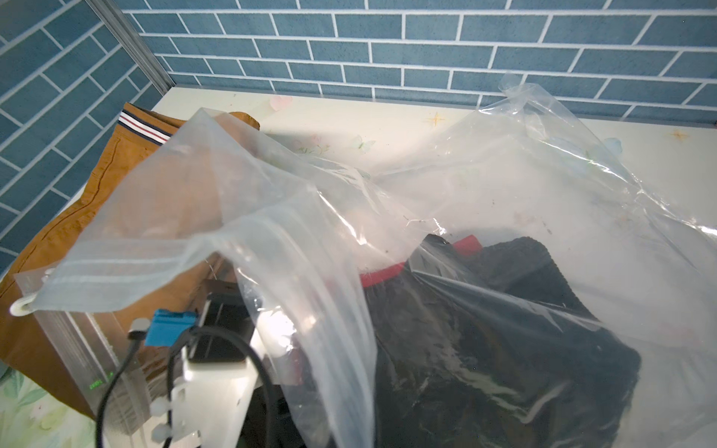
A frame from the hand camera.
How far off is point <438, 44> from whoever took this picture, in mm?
It's about 441 mm away.
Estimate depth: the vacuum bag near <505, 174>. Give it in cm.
40.7 cm or so.
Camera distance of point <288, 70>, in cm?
That's 56.8 cm.
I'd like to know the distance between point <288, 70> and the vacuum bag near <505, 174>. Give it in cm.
The distance is about 49.7 cm.
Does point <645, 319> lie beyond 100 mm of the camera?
Yep
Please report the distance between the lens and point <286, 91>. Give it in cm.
Roughly 61.0 cm from the viewpoint.
